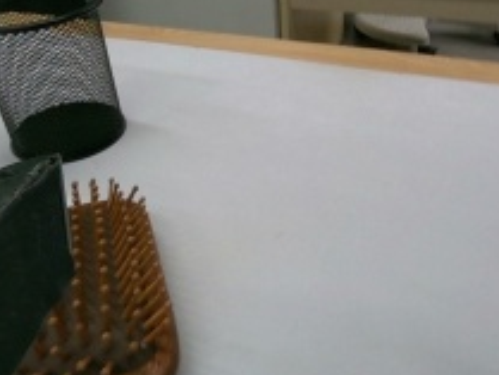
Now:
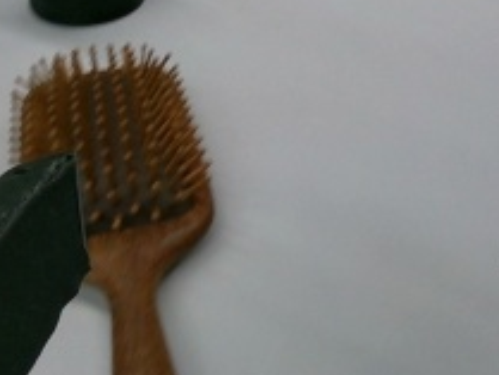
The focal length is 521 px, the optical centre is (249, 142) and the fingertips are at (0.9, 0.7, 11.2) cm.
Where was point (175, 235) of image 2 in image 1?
out of view
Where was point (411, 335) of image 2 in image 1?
out of view
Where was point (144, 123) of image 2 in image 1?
[100, 263]
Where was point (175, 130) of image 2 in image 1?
[136, 268]
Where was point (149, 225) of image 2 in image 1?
out of view
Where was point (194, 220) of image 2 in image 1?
[154, 372]
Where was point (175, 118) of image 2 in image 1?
[137, 255]
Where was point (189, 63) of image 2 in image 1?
[162, 192]
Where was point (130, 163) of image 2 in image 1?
[80, 311]
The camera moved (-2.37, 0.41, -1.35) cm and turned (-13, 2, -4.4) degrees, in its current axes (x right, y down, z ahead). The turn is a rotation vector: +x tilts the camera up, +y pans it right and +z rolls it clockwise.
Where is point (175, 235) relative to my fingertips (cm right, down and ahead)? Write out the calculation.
In image 1: out of view, so can't triangulate
Estimated depth ≈ 21.0 cm
Right of the camera = (x - centre x) × depth / focal length = (175 - 249) × 21.0 / 521 = -3.0 cm
Down from the camera = (y - centre y) × depth / focal length = (235 - 142) × 21.0 / 521 = 3.7 cm
From the fingertips = (right, down, depth) - fingertips = (-3.0, 3.7, 21.0) - (0.9, 0.7, 11.2) = (-3.9, 3.0, 9.8) cm
Between the fingers? no
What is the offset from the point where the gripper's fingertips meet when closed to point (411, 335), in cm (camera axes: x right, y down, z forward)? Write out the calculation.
In image 1: out of view, so can't triangulate
Estimated depth ≈ 19.5 cm
Right of the camera = (x - centre x) × depth / focal length = (411 - 249) × 19.5 / 521 = 6.1 cm
Down from the camera = (y - centre y) × depth / focal length = (335 - 142) × 19.5 / 521 = 7.2 cm
From the fingertips = (right, down, depth) - fingertips = (6.1, 7.2, 19.5) - (0.9, 0.7, 11.2) = (5.2, 6.5, 8.3) cm
Between the fingers? no
